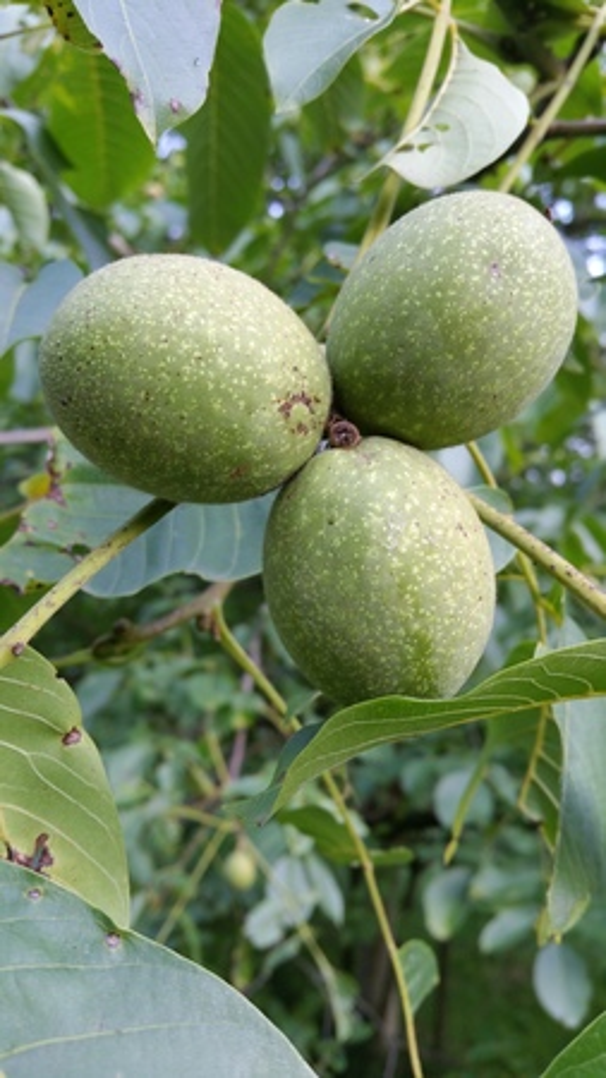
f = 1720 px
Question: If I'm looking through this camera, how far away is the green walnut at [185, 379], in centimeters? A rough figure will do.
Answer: 29 centimeters.

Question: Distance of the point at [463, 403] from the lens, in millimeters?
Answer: 308 millimeters.

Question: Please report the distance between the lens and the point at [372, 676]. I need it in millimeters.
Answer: 298 millimeters.

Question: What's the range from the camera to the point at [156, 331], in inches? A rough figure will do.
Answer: 11 inches.

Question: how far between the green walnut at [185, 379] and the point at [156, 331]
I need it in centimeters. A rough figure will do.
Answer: 1 centimeter.

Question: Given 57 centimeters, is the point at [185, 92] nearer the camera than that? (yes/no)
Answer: Yes.

